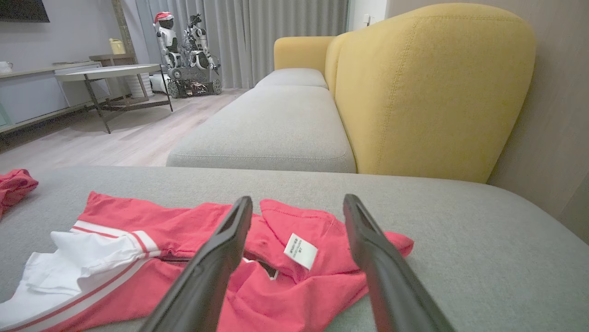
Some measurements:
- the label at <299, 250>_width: 3.1 cm
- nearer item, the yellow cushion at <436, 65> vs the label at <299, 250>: the label
